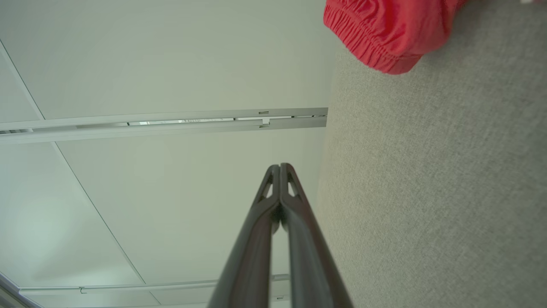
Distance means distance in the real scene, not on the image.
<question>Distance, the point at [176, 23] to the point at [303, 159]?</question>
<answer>roughly 0.609 metres</answer>
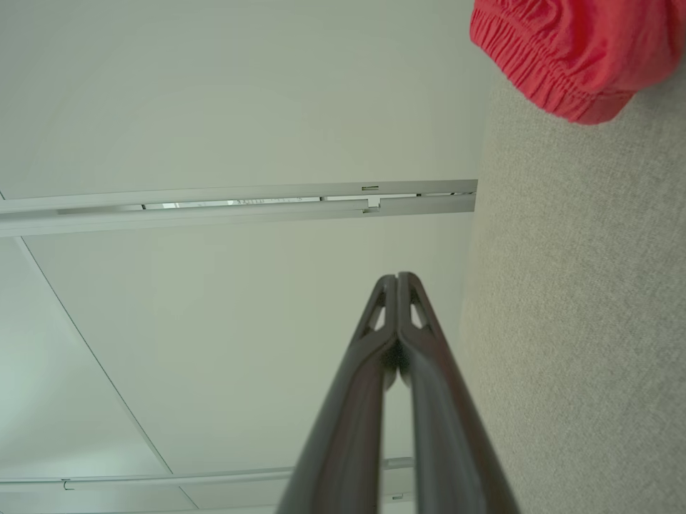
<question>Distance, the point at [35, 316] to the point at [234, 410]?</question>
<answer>roughly 0.550 metres</answer>
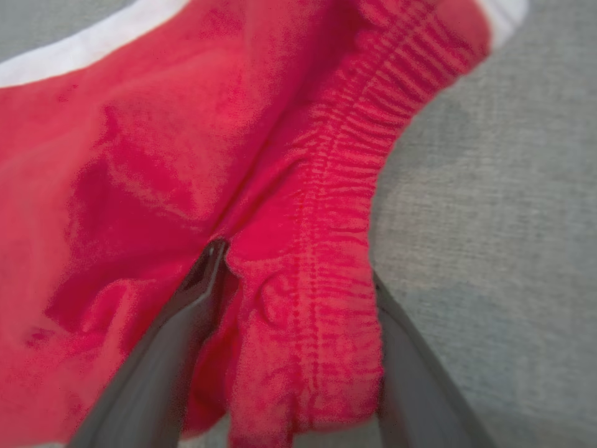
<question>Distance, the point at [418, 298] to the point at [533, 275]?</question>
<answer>roughly 0.030 metres</answer>
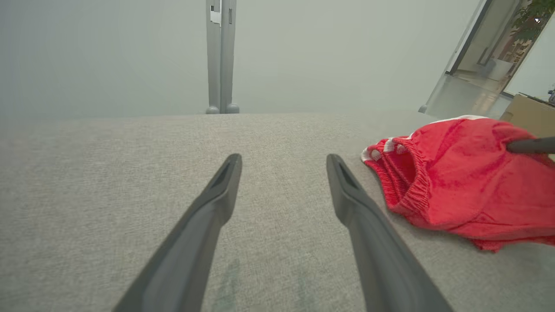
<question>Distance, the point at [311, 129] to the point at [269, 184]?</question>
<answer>roughly 0.153 metres</answer>
